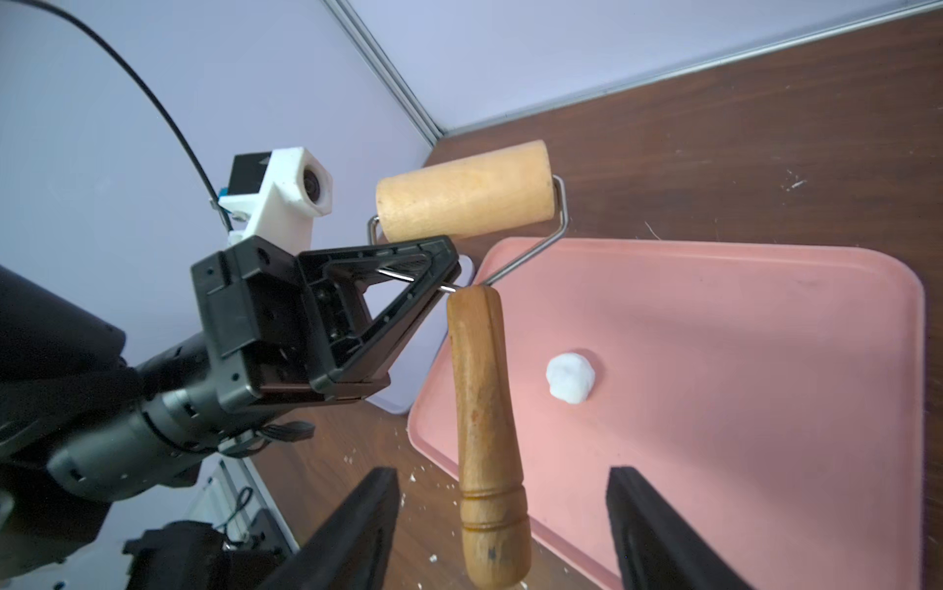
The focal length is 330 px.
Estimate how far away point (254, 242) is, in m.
0.151
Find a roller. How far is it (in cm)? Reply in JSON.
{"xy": [486, 193], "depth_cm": 16.4}
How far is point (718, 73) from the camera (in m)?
0.434
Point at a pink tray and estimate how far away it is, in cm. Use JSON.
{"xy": [754, 351], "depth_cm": 25.9}
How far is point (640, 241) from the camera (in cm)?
36.1
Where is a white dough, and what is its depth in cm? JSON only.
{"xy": [571, 375], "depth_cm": 30.3}
